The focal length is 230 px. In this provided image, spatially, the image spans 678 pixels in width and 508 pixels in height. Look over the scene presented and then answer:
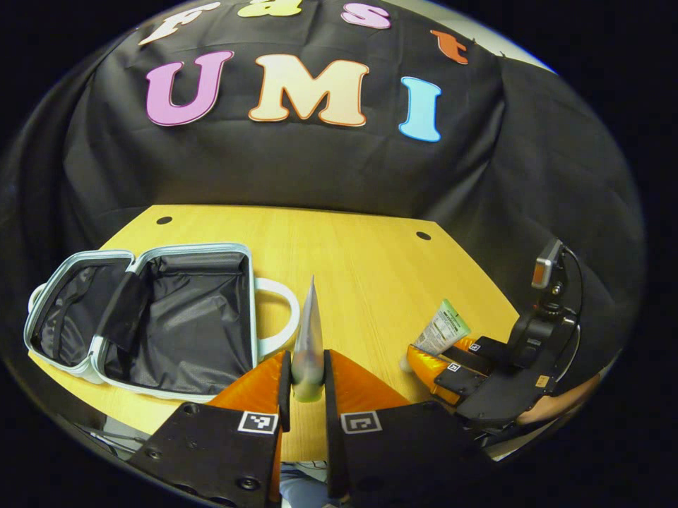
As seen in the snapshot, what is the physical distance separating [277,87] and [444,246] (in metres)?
0.731

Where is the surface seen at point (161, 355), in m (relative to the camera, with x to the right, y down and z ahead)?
(-0.246, 0.166, 0.216)

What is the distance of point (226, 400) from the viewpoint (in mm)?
69

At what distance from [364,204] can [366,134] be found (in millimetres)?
272

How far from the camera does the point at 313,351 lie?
0.370ft

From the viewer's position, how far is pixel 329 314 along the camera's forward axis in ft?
1.207

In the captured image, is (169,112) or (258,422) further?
(169,112)

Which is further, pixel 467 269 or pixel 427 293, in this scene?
pixel 467 269

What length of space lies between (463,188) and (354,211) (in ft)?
1.480

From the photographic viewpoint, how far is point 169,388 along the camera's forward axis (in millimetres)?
181

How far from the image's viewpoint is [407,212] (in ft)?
2.645

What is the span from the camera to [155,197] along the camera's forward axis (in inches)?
22.61

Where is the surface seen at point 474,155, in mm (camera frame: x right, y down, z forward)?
(532, -419, 670)

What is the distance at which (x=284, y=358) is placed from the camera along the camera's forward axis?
0.120m

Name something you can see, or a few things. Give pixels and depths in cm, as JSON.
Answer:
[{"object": "silvery tube", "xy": [308, 338], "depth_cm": 12.0}, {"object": "tabletop", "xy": [353, 260], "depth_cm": 51.8}]

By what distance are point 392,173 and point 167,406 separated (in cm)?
84.6

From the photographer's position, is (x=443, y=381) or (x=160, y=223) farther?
(x=160, y=223)

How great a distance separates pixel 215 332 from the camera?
281 mm
